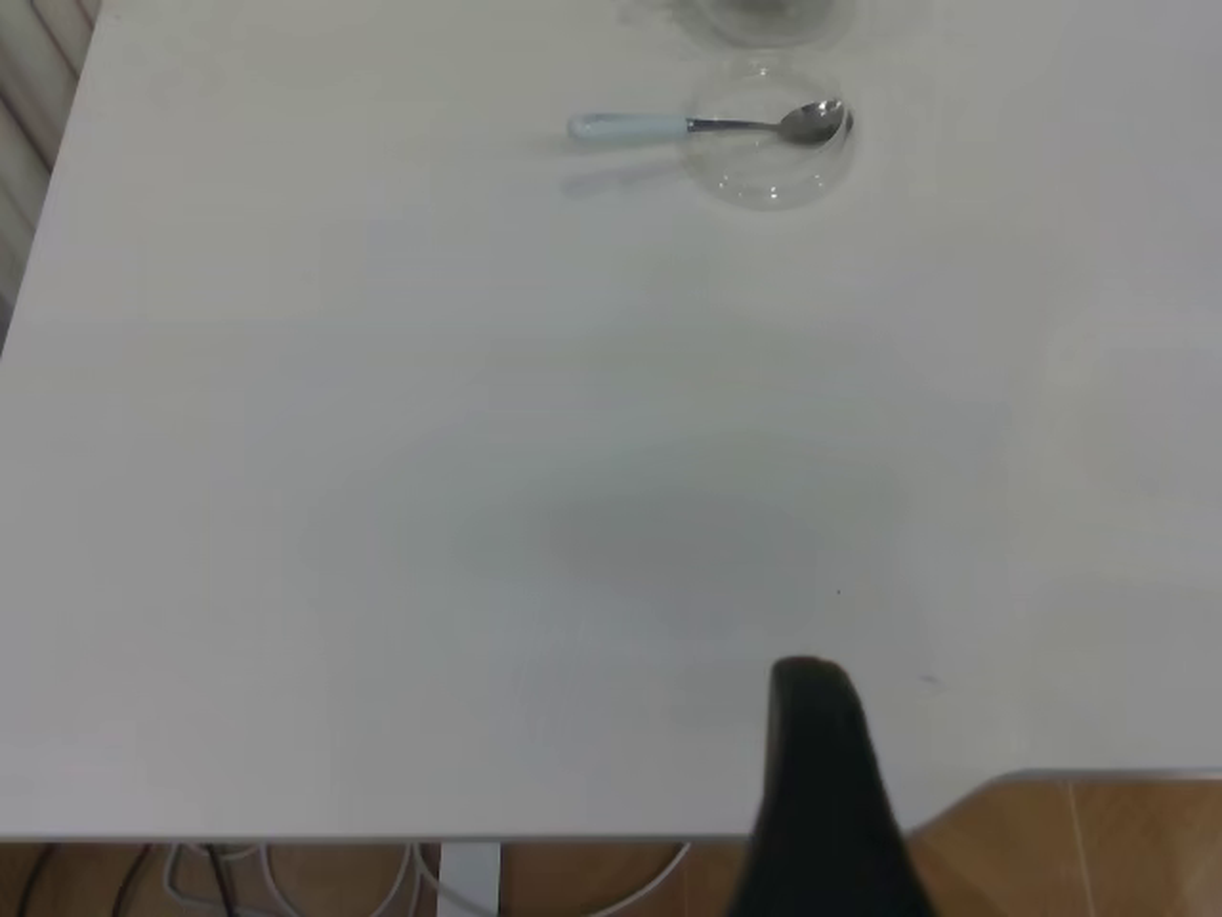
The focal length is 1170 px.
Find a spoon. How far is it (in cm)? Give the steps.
Pixel: (808, 125)
Edges: (574, 137), (850, 121)
Size in the image = √((850 - 574)² + (137 - 121)²) = 276 px
Real size ≈ 13.8 cm
Distance from the camera = focal length × real size / size in the image = 1170 × 13.8 / 276 = 58.5 cm
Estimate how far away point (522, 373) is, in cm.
53.2
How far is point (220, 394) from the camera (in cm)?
53.1
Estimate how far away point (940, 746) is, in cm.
45.3
